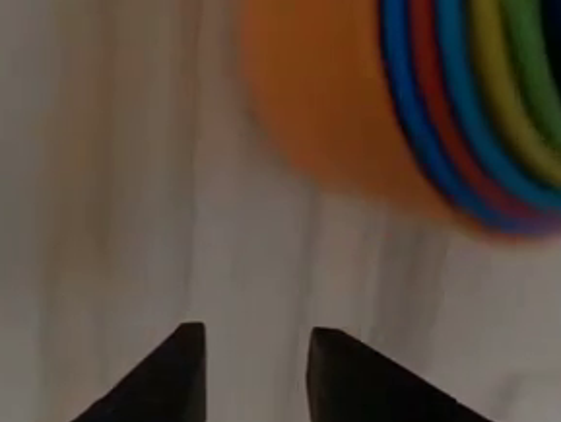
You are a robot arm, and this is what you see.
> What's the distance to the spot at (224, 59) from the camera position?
I'd estimate 144 mm.
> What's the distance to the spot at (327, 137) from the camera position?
I'd estimate 131 mm.
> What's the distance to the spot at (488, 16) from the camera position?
I'd estimate 97 mm.
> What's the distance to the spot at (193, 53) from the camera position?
I'd estimate 139 mm.
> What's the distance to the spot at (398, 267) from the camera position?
I'd estimate 182 mm.
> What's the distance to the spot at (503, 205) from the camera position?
I'd estimate 111 mm.
